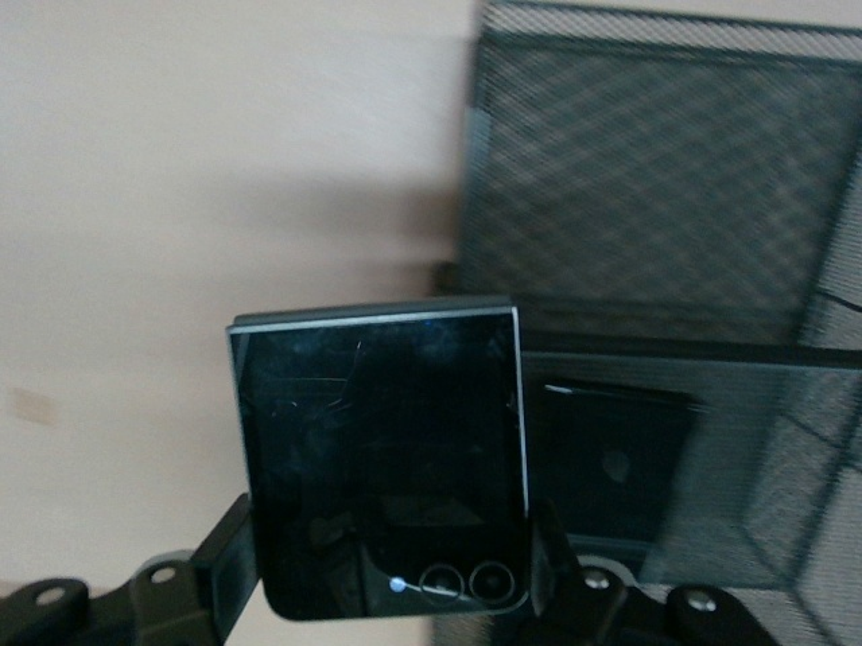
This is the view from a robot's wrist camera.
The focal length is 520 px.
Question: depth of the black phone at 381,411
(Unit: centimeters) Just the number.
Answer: 13.9

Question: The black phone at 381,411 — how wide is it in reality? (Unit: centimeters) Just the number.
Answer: 7.5

